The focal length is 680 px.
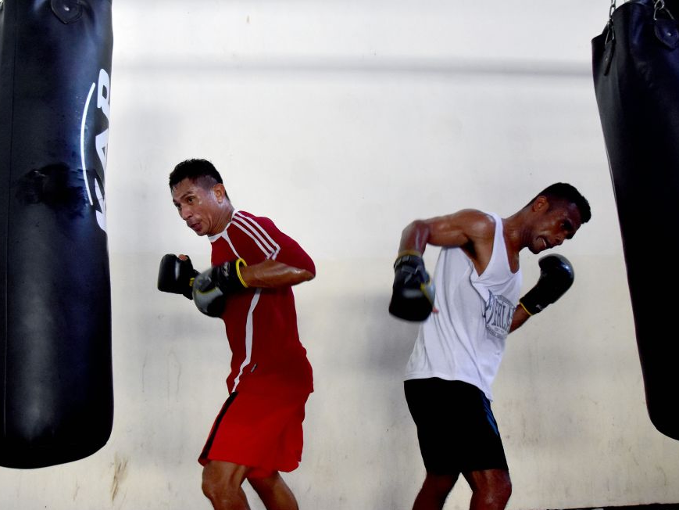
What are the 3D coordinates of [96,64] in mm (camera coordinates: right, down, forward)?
(-592, -463, 1654)

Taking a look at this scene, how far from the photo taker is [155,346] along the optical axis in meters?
2.70

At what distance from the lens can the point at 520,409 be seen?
9.14 feet

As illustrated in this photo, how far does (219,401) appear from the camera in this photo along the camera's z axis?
106 inches

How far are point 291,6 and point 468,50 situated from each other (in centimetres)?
80

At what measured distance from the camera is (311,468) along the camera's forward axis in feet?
8.75

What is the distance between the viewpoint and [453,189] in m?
2.88

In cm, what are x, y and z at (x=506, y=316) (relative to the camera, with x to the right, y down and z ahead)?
(51, 19, 206)

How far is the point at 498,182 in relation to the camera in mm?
2913

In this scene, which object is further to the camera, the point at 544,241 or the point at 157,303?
the point at 157,303

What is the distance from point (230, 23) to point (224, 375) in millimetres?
1484

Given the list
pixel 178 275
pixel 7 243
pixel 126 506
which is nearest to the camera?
pixel 7 243

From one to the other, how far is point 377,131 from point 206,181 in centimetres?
100

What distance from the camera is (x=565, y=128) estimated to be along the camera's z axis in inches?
118

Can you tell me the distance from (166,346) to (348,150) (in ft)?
3.61

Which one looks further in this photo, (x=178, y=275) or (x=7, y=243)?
(x=178, y=275)

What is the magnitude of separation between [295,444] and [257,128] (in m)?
1.40

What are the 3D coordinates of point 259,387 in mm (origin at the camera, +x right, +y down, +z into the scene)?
(-230, 379, 1934)

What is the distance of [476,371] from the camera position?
1952mm

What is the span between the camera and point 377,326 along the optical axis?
2776 millimetres

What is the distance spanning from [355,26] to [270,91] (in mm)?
482

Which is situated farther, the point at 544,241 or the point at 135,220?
the point at 135,220

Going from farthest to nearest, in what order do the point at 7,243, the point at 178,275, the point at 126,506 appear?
the point at 126,506 > the point at 178,275 > the point at 7,243
